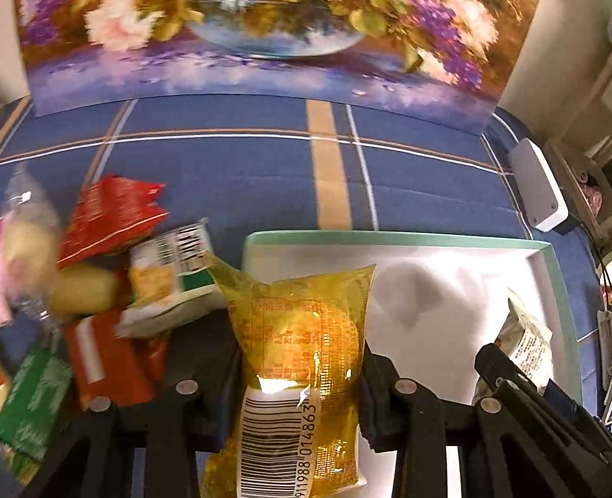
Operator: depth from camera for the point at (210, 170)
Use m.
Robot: 0.220 m
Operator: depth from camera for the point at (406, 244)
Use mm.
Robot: 197 mm
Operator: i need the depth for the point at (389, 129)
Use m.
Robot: 0.282 m
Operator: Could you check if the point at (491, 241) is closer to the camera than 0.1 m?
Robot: no
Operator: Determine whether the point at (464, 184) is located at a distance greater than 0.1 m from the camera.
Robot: yes
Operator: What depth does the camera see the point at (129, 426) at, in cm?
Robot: 5.7 cm
